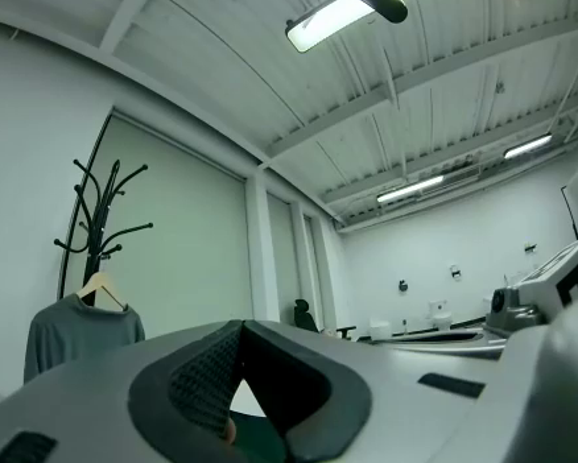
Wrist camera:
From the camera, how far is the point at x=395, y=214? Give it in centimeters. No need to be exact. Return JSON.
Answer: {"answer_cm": 419}
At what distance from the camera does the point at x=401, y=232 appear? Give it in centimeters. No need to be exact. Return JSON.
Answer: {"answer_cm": 433}
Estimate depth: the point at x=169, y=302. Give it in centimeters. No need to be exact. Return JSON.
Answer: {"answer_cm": 113}
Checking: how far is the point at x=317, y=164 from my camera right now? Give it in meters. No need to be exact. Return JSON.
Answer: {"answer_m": 2.81}
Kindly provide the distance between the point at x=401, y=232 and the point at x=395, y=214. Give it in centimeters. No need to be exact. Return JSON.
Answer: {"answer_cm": 47}
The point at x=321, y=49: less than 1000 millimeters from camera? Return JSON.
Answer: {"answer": false}
